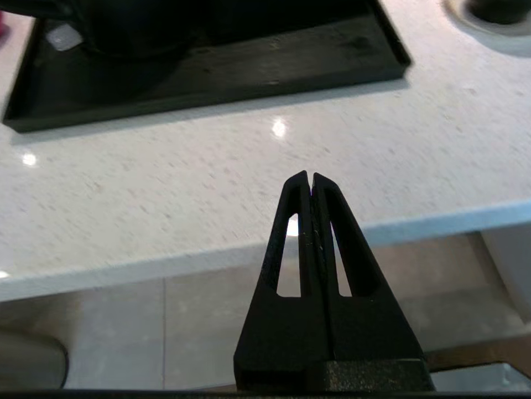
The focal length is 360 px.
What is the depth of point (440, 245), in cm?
109.4
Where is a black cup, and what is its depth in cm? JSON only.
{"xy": [127, 28], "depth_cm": 32.7}
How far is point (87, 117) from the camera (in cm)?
31.1
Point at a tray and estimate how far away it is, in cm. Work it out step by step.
Pixel: (338, 49)
Edges: (16, 78), (390, 23)
Apparent size = sqrt((390 - 16)^2 + (78 - 23)^2) = 378 px
True size: about 35.7 cm
Distance = focal length * true size / apparent size = 360 * 35.7 / 378 = 34.0 cm
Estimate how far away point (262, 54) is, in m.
0.35
